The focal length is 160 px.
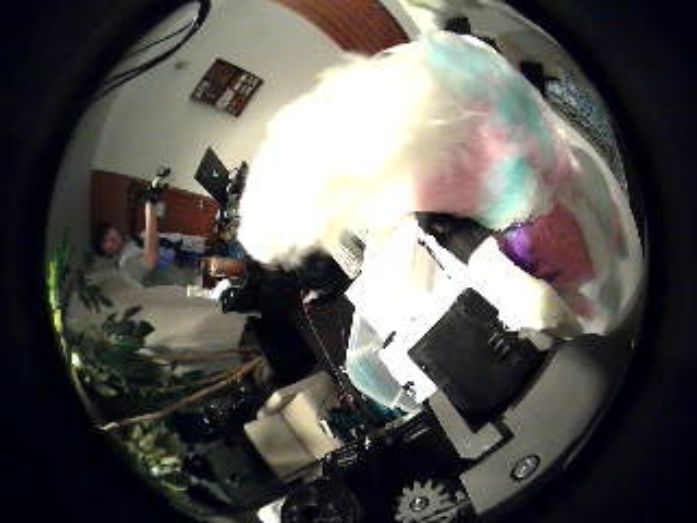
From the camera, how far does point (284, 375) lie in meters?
1.117

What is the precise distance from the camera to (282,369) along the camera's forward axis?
1130mm

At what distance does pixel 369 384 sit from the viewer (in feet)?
0.618

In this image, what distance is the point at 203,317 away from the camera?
5.140 feet

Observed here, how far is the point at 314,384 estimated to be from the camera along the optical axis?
1.070m

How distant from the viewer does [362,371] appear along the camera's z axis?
206 mm

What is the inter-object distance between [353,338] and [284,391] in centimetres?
117.9

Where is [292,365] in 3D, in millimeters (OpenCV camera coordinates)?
(-457, 945, 1235)

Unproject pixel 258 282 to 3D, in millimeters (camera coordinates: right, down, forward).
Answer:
(-389, 113, 676)

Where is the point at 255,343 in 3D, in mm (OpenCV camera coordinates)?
(-771, 745, 1205)

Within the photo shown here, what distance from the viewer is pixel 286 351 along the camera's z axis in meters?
1.291

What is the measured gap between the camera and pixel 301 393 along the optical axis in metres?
0.942

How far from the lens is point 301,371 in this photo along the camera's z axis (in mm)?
1261
